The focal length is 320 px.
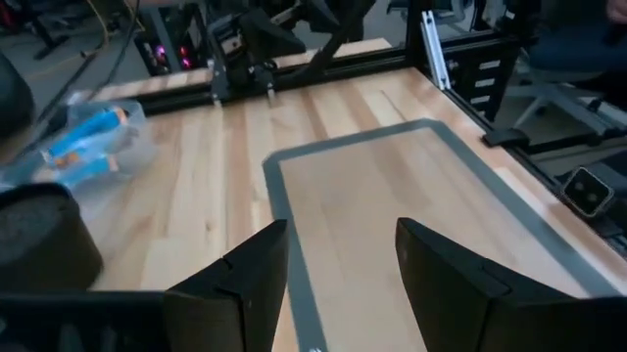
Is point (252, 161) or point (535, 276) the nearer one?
point (535, 276)

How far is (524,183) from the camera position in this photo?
1.316ft

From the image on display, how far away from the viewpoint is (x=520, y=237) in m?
0.344

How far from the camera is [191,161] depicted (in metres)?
0.505

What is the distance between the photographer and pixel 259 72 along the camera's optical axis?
0.649 m

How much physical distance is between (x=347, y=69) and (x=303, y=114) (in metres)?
0.162

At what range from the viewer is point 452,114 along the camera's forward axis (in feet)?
1.728

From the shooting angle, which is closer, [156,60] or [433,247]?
[433,247]

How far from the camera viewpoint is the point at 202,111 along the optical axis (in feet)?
2.030

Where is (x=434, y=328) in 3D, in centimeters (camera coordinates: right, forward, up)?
(3.0, 8.0, -3.8)

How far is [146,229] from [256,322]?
0.398 m

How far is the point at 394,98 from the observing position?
585 millimetres

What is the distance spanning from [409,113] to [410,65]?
184 millimetres

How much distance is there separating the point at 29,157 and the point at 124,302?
63.4 centimetres

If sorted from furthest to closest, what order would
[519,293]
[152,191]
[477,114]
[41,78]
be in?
[41,78], [477,114], [152,191], [519,293]

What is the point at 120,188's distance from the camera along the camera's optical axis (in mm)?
473

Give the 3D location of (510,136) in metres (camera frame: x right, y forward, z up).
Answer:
(0.283, 0.456, 0.062)

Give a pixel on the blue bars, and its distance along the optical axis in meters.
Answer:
(87, 132), 0.477 meters
